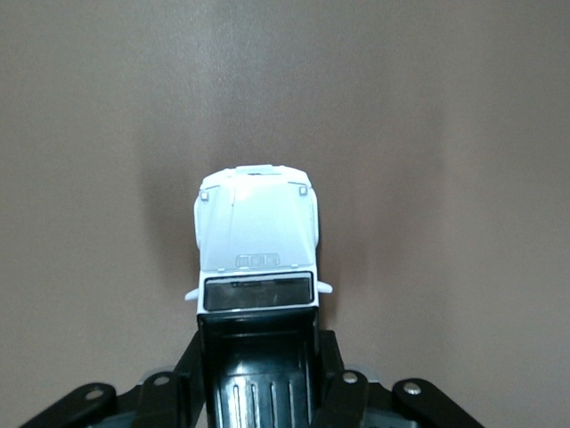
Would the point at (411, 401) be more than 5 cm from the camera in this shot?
Yes.
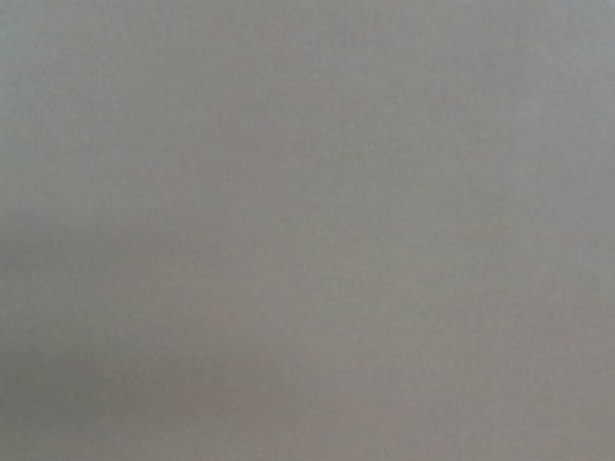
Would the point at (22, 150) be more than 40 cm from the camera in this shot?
Yes.
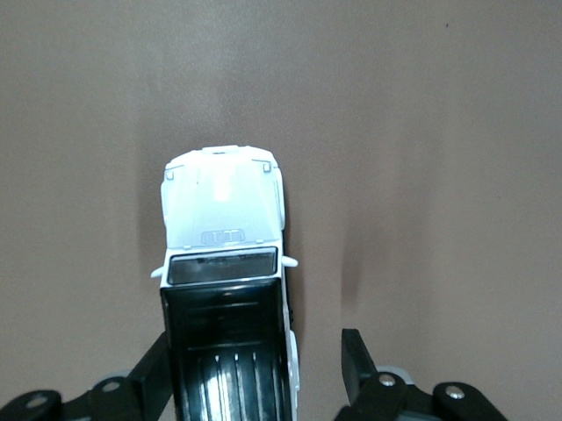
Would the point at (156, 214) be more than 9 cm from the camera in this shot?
Yes.
